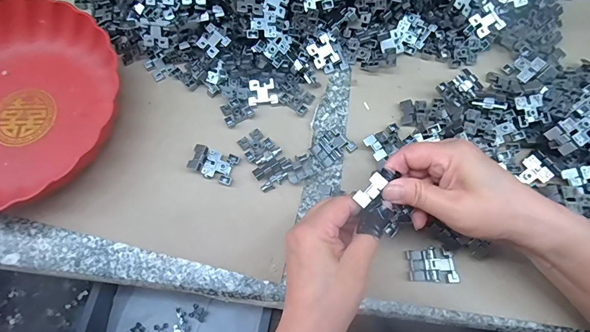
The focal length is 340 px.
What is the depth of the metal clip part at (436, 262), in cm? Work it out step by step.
Edges: (408, 273), (458, 273)
Real size ≈ 4.6 cm
Apparent size = 458 − 408 = 50 px
Depth = focal length × real size / apparent size = 340 × 4.6 / 50 = 31.3 cm
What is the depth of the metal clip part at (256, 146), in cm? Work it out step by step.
Edges: (249, 132), (268, 161)
Real size ≈ 3.6 cm
Apparent size = √((268 − 249)² + (161 − 132)²) = 35 px
Depth = focal length × real size / apparent size = 340 × 3.6 / 35 = 35.0 cm
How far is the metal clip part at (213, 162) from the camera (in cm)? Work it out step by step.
Edges: (187, 164), (232, 180)
Real size ≈ 4.9 cm
Apparent size = √((232 − 187)² + (180 − 164)²) = 48 px
Depth = focal length × real size / apparent size = 340 × 4.9 / 48 = 34.7 cm
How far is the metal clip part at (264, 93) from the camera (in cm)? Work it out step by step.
Edges: (248, 99), (278, 99)
Real size ≈ 3.4 cm
Apparent size = 278 − 248 = 30 px
Depth = focal length × real size / apparent size = 340 × 3.4 / 30 = 38.5 cm
